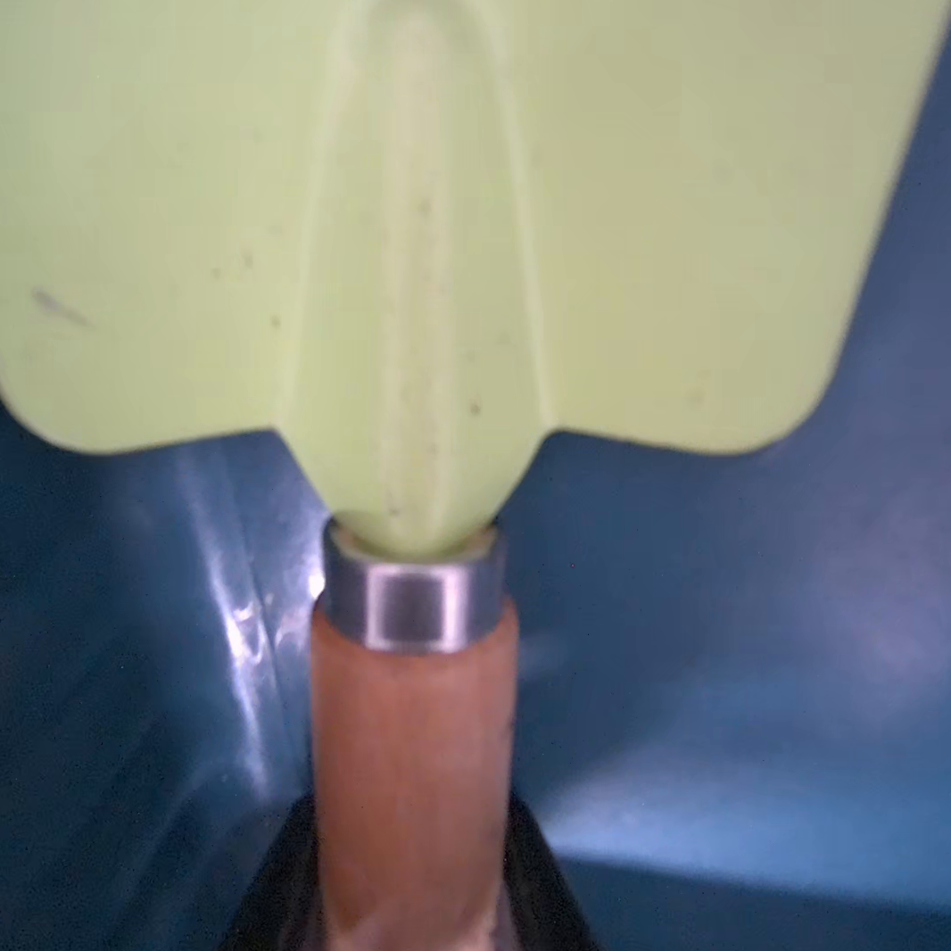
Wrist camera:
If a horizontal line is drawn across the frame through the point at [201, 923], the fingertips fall above it.
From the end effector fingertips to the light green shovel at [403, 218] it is 3 in.
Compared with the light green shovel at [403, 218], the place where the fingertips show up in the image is lower.
